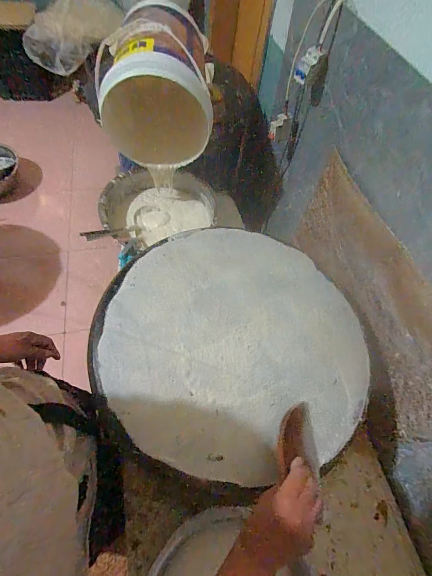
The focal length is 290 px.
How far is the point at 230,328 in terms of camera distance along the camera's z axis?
0.581 metres

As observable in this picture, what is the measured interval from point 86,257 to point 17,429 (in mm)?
1593

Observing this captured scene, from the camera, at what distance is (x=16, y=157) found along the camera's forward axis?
1.803 metres

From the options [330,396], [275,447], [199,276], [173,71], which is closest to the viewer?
[275,447]

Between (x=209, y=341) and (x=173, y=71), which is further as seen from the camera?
(x=173, y=71)

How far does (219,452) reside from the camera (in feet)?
1.555

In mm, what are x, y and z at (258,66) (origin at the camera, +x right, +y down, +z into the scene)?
(153, -807, 1054)

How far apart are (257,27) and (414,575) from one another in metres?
1.466

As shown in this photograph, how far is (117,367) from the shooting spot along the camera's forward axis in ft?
1.754

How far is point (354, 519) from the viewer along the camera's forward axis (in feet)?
2.319

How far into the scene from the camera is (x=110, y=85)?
795 mm

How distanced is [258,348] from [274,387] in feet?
0.252

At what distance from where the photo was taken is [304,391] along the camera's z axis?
53.1 centimetres

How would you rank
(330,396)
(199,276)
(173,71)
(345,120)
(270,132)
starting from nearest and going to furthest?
1. (330,396)
2. (199,276)
3. (173,71)
4. (345,120)
5. (270,132)

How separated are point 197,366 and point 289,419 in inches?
7.35

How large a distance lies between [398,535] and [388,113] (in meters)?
1.036

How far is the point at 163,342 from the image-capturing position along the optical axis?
0.568m

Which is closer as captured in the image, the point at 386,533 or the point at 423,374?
the point at 423,374

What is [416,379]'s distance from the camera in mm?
598

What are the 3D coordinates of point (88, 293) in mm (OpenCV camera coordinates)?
(-734, 31, 1667)

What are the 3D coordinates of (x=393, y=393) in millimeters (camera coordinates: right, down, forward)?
(408, 244, 668)

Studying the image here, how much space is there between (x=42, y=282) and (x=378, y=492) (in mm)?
1799

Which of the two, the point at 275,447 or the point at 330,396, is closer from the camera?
the point at 275,447
